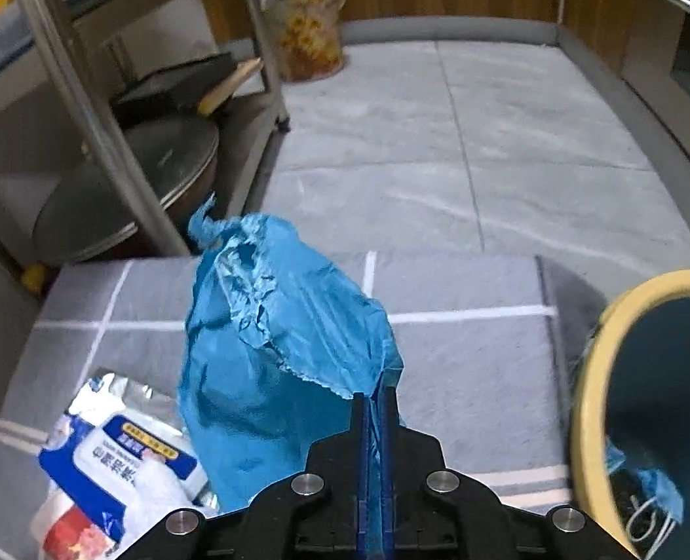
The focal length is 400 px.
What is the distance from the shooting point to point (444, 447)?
225 millimetres

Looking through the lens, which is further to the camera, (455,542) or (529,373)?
(529,373)

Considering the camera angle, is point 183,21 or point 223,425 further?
point 183,21

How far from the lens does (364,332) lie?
0.459ft

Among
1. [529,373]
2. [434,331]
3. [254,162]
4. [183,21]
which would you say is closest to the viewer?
[529,373]

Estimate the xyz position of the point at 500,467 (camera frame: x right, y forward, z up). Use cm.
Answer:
(9.1, 20.9, -11.2)

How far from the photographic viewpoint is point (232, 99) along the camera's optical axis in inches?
33.36

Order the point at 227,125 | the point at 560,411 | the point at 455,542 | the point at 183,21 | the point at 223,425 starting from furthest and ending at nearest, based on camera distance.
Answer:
the point at 183,21, the point at 227,125, the point at 560,411, the point at 223,425, the point at 455,542

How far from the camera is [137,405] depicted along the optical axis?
254 millimetres

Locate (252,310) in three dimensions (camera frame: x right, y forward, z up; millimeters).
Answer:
(-33, 141, -10)

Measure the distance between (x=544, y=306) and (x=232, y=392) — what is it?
221mm

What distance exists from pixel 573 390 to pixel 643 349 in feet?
0.344

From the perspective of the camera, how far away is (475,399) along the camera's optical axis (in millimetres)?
240

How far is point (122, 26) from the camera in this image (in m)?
0.312

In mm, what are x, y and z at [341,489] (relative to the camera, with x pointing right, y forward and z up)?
(-1, 77, -44)

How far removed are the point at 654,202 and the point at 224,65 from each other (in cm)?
88.8

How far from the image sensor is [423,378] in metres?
0.256

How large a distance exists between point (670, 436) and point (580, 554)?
441 mm

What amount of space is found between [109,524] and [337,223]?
58.6 cm

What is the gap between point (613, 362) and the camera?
205 millimetres

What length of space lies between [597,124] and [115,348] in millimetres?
1055

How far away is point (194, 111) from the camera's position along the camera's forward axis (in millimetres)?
597
